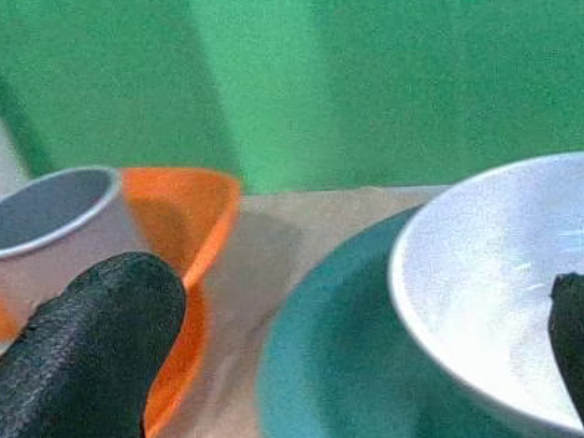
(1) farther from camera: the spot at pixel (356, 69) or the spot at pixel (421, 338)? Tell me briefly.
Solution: The more distant is the spot at pixel (356, 69).
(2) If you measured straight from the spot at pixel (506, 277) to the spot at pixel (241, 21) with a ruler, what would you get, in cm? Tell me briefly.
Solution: I get 22.5 centimetres.
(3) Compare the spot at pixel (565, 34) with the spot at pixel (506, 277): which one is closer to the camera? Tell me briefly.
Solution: It's the spot at pixel (506, 277).
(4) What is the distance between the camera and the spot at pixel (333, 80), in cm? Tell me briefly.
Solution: Maybe 37.1 centimetres.
